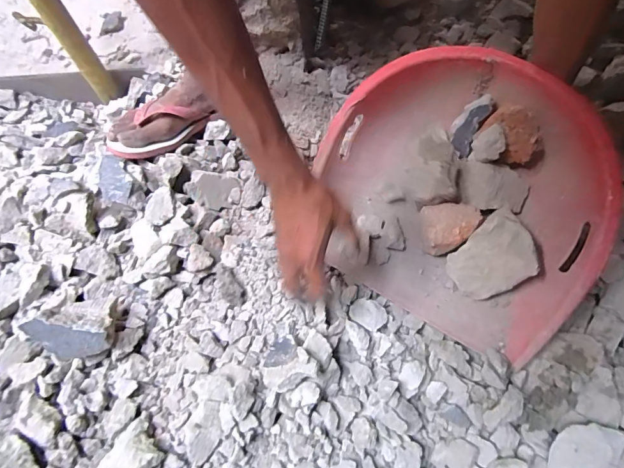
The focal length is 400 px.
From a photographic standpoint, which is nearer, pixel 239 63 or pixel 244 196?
pixel 239 63

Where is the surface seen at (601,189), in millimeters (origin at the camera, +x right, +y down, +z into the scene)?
(423, -67, 553)

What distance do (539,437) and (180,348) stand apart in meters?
0.494

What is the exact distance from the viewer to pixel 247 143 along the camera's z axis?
377mm

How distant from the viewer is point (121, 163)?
2.000 ft

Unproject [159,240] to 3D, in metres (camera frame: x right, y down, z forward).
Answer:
(-0.215, 0.006, 0.576)

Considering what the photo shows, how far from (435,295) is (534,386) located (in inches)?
7.07

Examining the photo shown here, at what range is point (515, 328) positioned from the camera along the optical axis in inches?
22.89

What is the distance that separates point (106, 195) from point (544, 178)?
0.696 meters

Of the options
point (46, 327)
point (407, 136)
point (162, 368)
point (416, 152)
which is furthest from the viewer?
point (407, 136)

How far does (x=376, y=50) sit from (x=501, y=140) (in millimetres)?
545

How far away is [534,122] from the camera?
617 mm

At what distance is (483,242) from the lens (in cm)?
58.8

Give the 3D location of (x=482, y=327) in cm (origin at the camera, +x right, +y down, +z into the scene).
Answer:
(25.7, 13.8, 59.3)

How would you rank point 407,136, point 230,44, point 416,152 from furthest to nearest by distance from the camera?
point 407,136, point 416,152, point 230,44

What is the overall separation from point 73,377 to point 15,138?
483mm

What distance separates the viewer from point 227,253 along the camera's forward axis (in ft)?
1.989

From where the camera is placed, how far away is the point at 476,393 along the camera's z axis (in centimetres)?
54.2

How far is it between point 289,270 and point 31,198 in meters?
0.497

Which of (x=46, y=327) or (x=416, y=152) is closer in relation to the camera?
(x=46, y=327)

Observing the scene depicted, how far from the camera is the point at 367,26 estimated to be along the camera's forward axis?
3.506ft

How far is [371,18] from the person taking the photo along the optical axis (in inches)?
42.74

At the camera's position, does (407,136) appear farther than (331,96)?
No
